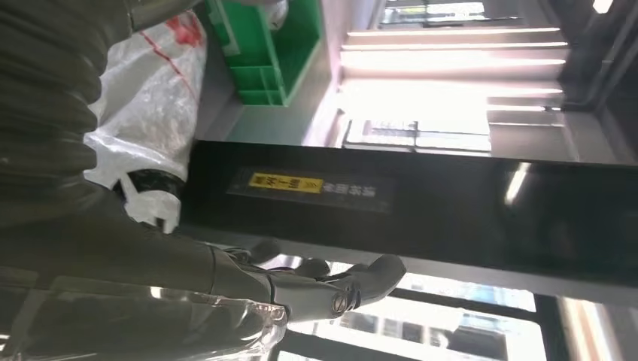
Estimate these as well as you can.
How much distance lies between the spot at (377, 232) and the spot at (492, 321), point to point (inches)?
96.4 in
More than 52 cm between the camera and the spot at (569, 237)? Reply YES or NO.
NO
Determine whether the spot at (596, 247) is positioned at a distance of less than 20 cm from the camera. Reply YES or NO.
NO
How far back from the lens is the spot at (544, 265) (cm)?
28.9 cm
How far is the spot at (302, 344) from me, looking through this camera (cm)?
245.4 cm
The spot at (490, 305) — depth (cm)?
235.5 cm
